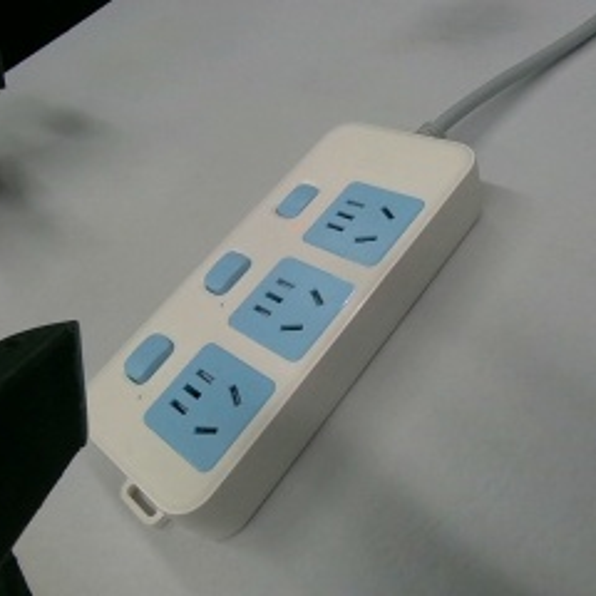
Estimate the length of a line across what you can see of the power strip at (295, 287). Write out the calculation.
Physical span: about 17.5 cm
Opposite edges: (129, 504), (414, 134)
Span in pixels = sqrt((414 - 129)^2 + (504 - 134)^2) = 467 px
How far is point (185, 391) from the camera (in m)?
0.175
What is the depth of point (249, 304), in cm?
18.9
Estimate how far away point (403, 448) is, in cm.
17.0
